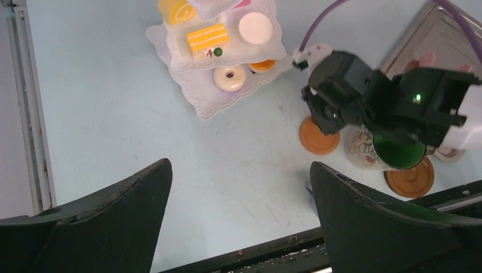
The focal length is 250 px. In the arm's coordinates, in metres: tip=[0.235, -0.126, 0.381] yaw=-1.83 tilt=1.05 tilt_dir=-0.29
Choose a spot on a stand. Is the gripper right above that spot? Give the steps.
Stand: at (196, 108)
Where the gripper would land: (231, 174)
Offset right in the picture ≈ -0.074 m
Offset up in the picture ≈ 0.138 m
Picture right, in the arm's axes = (cos(yaw), sin(yaw)) = (cos(-1.83), sin(-1.83)) = (-0.256, -0.967)
Picture up, in the arm's axes = (-sin(yaw), cos(yaw)) = (0.967, -0.256)
Move = offset right × picture right + offset up × picture up = -0.074 × (-0.256, -0.967) + 0.138 × (0.967, -0.256) = (0.152, 0.036) m
Target = tip + move = (0.235, -0.126) + (0.152, 0.036) = (0.387, -0.090) m
Distance to move = √(0.152² + 0.036²) = 0.156 m
Lined up (within 0.02 m)? 0.156 ≥ 0.02, so no
